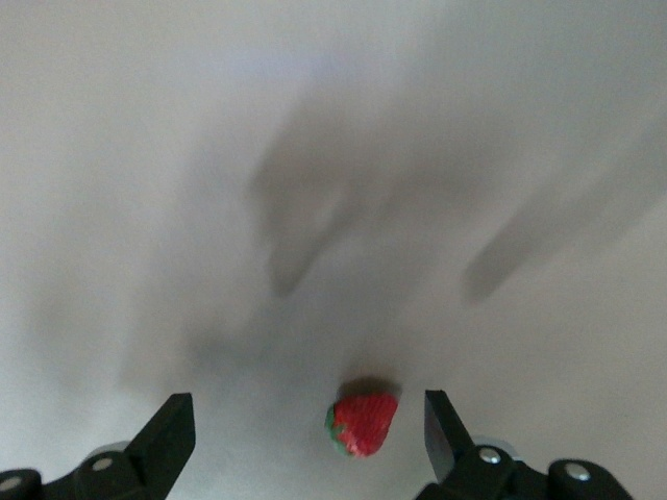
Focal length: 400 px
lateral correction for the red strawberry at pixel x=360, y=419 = Right 2.3 centimeters
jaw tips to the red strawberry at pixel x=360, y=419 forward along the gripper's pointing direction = 3.0 centimeters
